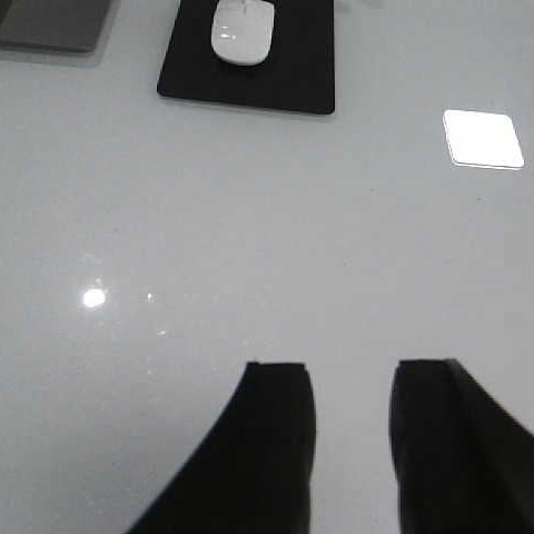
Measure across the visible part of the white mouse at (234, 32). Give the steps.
Actual size ≈ 5.8 cm
Opposite edges: (211, 32), (272, 32)
Size in the image = 272 - 211 = 61 px
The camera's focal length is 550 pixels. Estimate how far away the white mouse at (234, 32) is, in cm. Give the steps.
Distance from the camera = focal length * actual size / size in the image = 550 * 5.8 / 61 = 52.3 cm
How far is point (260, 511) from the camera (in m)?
0.070
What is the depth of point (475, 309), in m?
0.418
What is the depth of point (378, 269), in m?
0.425
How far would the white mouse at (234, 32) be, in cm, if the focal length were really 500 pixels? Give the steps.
Distance from the camera = focal length * actual size / size in the image = 500 * 5.8 / 61 = 47.5 cm
